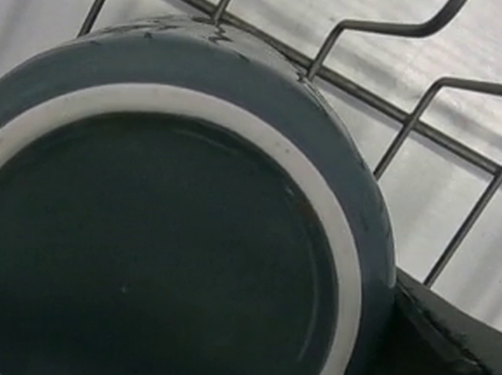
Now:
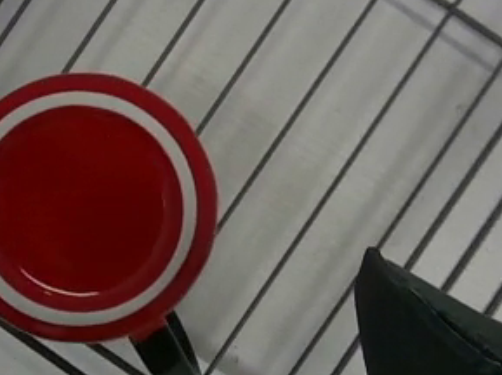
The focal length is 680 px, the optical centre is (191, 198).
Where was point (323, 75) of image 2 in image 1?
hidden
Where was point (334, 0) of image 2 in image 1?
hidden
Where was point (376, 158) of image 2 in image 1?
out of view
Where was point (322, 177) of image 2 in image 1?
out of view
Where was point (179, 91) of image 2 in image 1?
hidden
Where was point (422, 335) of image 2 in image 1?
on the gripper
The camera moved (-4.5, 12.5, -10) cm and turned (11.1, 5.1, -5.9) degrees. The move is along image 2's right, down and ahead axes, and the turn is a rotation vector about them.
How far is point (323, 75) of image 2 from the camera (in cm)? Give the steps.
In image 1: hidden, so can't triangulate
Depth by eye ≈ 30.6 cm
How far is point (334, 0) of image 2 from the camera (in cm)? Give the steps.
In image 1: hidden, so can't triangulate
Depth by eye ≈ 30.7 cm
